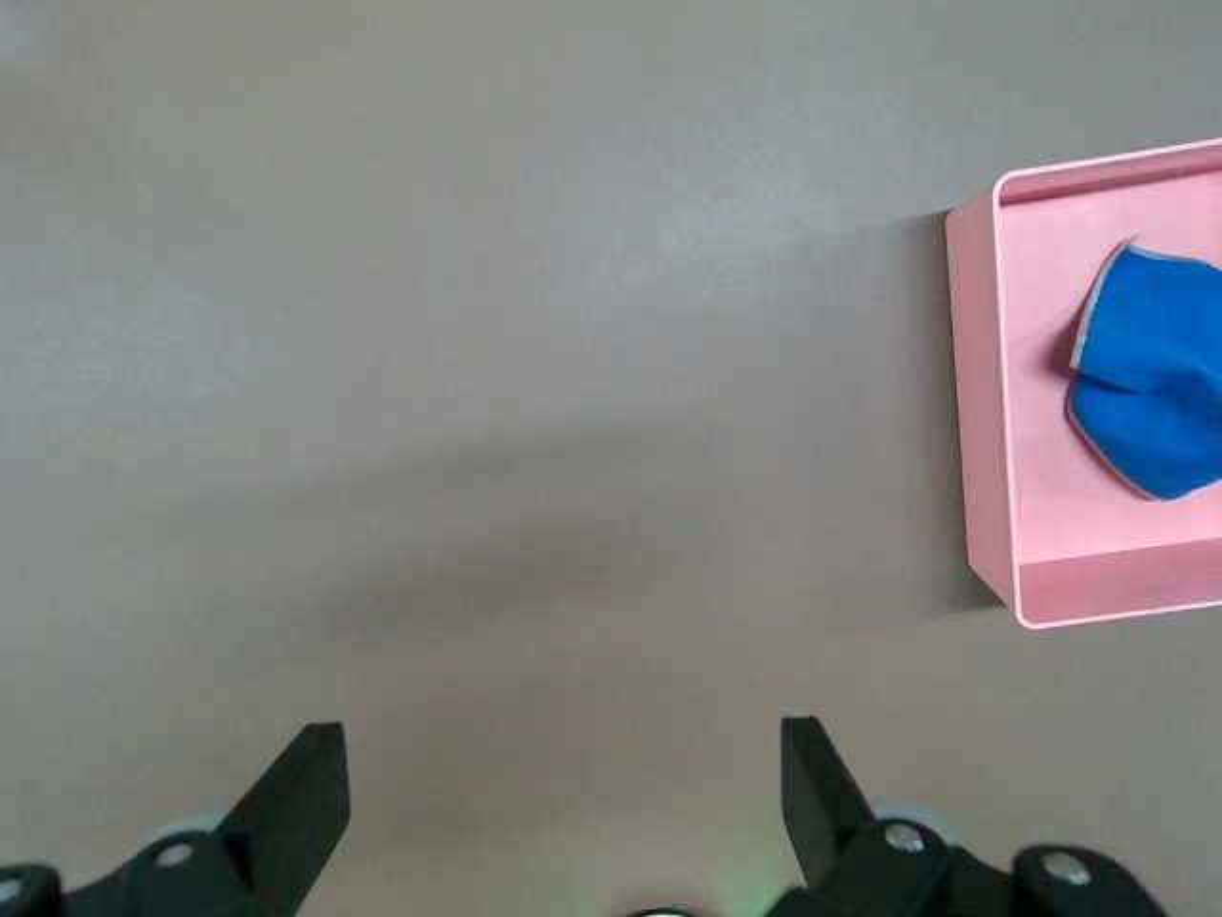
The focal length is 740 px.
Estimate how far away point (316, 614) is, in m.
0.66
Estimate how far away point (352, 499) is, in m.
0.64
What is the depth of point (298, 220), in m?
0.60
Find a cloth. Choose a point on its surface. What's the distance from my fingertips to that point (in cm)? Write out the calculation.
Where the fingertips would meet: at (566, 730), depth ≈ 16.4 cm
Cloth: at (1154, 373), depth ≈ 53.6 cm
Forward = object depth - fingertip depth = 53.6 - 16.4 = 37.2 cm
Right of the fingertips ≈ 40.6 cm
Down from the fingertips ≈ -12.4 cm
Straight-line distance = √(forward² + right² + down²) = √(37.2² + 40.6² + (-12.4)²) = 56.4 cm
